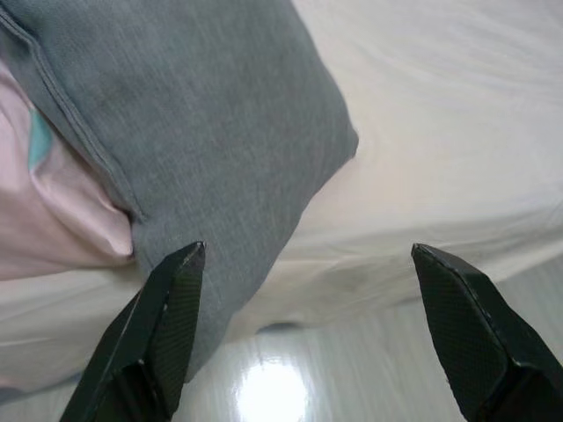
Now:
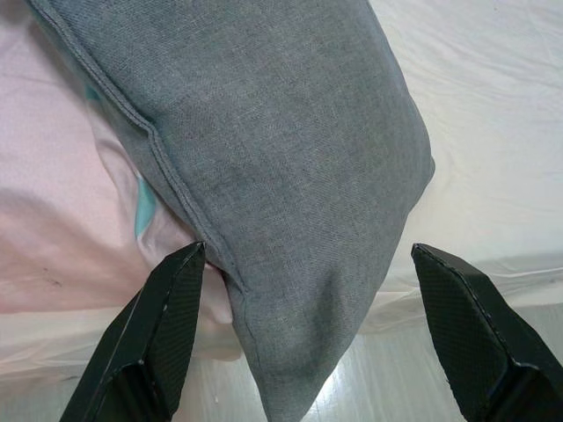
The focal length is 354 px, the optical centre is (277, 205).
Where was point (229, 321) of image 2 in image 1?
[129, 255]
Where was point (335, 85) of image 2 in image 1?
[228, 20]
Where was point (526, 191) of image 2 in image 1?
[447, 168]
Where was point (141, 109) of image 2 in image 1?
[17, 16]
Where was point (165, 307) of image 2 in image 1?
on the gripper
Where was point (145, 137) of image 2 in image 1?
[27, 52]
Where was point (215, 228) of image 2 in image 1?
[105, 146]
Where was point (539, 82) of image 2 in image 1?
[456, 78]
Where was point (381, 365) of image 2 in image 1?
[334, 365]
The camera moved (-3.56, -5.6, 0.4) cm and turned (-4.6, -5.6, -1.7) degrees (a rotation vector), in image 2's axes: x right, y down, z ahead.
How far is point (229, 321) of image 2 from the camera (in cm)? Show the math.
In image 1: (129, 255)
Lens distortion: small
Corrected for the turn = (129, 255) rotated by (4.6, 5.6, 1.7) degrees = (168, 221)
Shift in y = 221 − 321 = -100 px
Pixels from centre = 221 − 205 = 16 px
Depth = (focal length × move down − pixels from centre × move ahead) / shift = (354 × (-5.6) − 16 × 0.4) / (-100) = (-1982.4 − 6.4) / (-100) = -1988.8 / (-100) = 19.9 cm
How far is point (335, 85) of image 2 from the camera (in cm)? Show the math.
In image 1: (228, 20)
Lens distortion: small
Corrected for the turn = (228, 20) rotated by (4.6, 5.6, 1.7) degrees = (268, -17)
Shift in y = -17 − 85 = -102 px
Pixels from centre = -17 − 205 = -222 px
Depth = (focal length × move down − pixels from centre × move ahead) / shift = (354 × (-5.6) − (-222) × 0.4) / (-102) = (-1982.4 − (-88.8)) / (-102) = -1893.6 / (-102) = 18.6 cm
